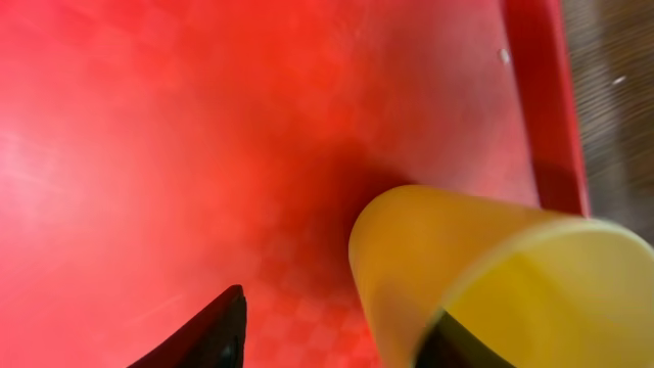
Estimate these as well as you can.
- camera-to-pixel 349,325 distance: 16.5 cm.
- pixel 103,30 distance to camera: 11.6 cm.
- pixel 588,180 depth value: 18.6 cm.
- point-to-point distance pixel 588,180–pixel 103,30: 24.3 cm.
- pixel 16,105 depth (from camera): 11.4 cm.
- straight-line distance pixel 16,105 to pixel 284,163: 9.6 cm.
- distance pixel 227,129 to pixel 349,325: 11.0 cm.
